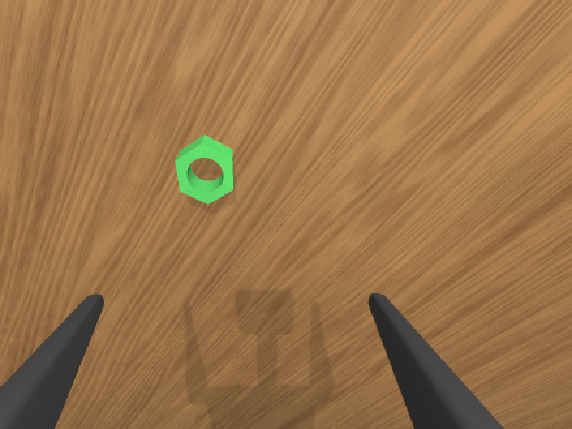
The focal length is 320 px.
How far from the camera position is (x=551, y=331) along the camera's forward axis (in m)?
0.258

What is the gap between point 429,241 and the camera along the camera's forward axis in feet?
0.655

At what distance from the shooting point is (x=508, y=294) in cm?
23.1

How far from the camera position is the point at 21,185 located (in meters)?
0.147

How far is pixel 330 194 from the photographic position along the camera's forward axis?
17.5 cm

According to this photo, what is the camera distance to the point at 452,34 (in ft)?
0.483

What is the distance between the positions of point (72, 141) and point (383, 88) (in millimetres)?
144

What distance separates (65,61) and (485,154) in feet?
0.645

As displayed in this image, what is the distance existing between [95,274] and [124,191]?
65mm

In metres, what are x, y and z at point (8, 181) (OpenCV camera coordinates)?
(-0.142, -0.017, 0.145)

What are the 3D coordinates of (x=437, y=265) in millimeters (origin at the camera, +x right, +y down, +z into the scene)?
(91, 34, 210)

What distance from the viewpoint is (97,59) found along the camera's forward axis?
0.421ft

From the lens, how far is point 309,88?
0.148 metres

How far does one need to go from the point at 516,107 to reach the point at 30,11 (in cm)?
20.8
